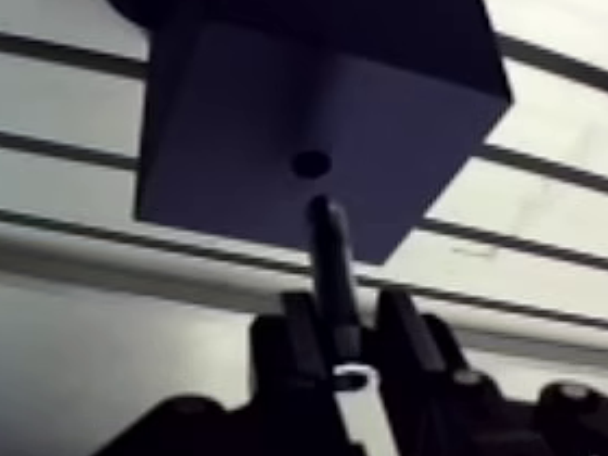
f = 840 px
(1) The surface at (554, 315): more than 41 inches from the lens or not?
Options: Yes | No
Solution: No
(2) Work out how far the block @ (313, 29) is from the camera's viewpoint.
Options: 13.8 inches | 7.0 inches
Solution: 7.0 inches
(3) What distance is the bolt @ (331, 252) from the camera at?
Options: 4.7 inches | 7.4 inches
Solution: 7.4 inches
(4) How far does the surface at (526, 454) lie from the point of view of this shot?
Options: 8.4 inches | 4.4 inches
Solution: 4.4 inches
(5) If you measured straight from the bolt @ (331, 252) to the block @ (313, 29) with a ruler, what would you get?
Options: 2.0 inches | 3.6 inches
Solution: 2.0 inches
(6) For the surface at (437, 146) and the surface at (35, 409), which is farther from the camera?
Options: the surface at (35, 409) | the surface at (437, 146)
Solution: the surface at (35, 409)
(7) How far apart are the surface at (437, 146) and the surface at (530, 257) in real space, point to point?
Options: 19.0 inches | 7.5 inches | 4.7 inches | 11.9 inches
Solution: 7.5 inches
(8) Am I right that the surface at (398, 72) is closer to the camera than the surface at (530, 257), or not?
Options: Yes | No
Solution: Yes
